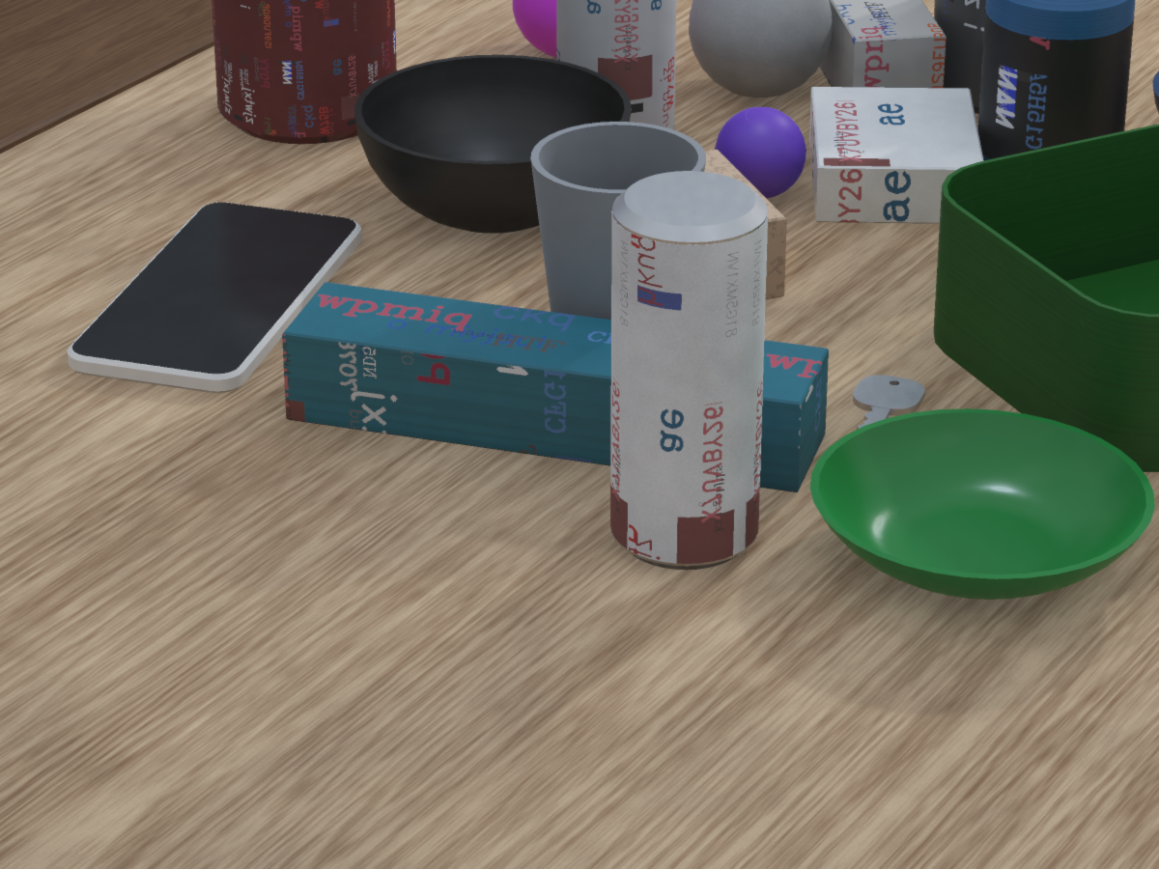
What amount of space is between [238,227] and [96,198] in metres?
0.08

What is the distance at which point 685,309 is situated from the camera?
111.1 cm

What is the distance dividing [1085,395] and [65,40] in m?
1.67

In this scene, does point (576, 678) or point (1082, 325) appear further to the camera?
point (1082, 325)

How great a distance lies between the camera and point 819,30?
4.944ft

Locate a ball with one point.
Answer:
[764,149]

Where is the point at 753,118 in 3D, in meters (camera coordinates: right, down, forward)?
(0.075, -0.136, 1.419)

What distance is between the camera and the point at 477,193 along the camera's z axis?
1.37 metres

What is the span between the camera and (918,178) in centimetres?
140.6

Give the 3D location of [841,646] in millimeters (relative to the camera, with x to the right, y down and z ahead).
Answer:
(89, 72, 1121)

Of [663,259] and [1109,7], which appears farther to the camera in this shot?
[1109,7]

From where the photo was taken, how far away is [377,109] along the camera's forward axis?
143.1cm

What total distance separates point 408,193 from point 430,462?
188 mm

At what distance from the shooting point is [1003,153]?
1.43m

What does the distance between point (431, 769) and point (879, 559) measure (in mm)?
177

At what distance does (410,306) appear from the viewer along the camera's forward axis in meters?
1.26

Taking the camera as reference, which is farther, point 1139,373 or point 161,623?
point 1139,373

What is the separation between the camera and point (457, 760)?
1.06 meters
